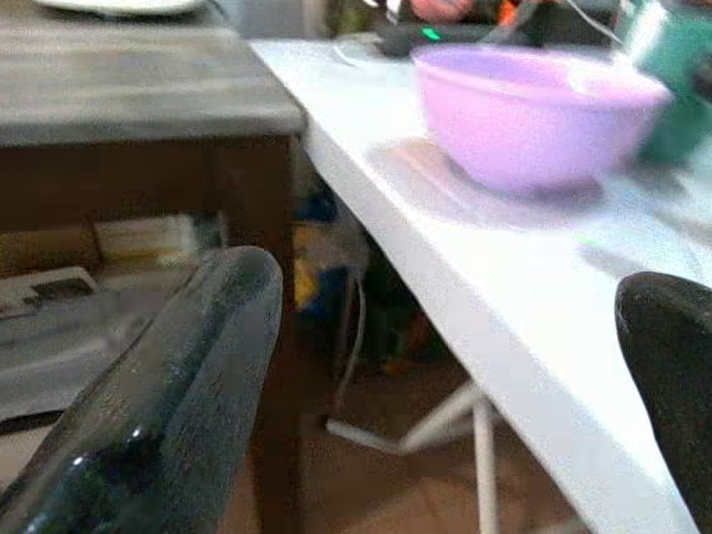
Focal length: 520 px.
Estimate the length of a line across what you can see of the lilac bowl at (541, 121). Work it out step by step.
Real span ≈ 12.8 cm
Opposite edges: (426, 113), (651, 130)
Span in the image = √((651 − 426)² + (130 − 113)²) = 226 px
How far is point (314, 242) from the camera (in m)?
0.835
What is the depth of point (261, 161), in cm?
44.5
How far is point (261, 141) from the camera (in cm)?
43.3
